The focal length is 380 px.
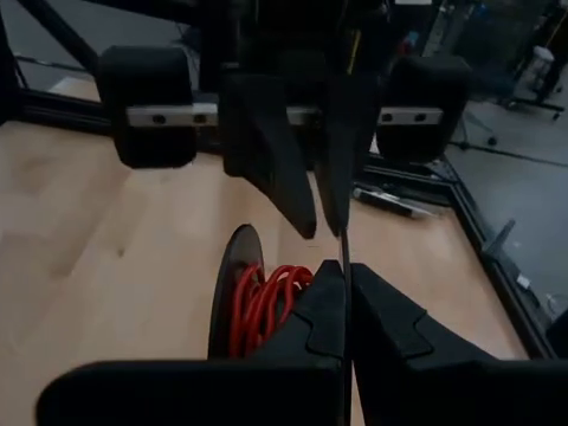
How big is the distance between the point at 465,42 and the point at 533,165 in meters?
1.066

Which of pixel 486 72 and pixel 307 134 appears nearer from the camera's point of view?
pixel 307 134

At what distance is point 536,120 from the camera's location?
11.916ft

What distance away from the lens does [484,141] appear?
293.0 cm

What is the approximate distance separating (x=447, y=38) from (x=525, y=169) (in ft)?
3.689

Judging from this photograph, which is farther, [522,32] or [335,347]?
[522,32]

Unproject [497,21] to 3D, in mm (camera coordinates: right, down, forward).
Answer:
(1557, -1394, 2692)

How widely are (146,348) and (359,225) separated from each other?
33.0cm

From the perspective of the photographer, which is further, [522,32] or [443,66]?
[522,32]

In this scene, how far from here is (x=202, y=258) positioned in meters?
0.459

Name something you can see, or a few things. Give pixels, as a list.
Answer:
- dark spool (223, 301)

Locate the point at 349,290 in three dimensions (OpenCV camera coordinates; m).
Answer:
(0.015, 0.017, 0.085)

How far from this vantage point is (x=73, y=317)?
373 mm

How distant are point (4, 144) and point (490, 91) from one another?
2951 millimetres

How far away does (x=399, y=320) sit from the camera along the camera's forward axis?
0.225 ft

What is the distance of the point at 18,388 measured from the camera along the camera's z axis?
1.040 ft

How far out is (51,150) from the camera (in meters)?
0.565

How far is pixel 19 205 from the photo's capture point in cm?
47.2
